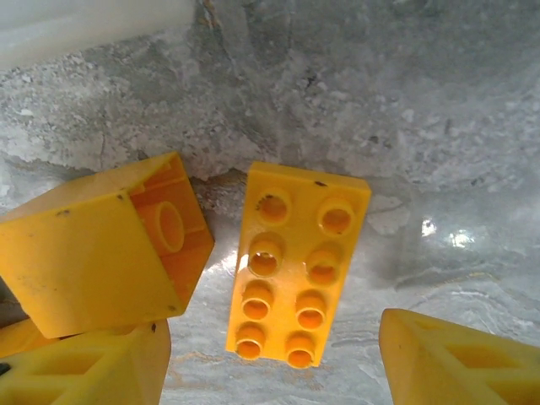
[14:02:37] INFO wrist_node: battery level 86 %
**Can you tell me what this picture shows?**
Two yellow-orange toy building bricks lie on a grey marbled surface, with orange gripper fingers at the bottom corners and a pale object at the top left.

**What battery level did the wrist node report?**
86 %

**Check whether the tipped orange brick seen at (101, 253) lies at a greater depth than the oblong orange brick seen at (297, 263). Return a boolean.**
False

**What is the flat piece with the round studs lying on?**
A grey marbled surface

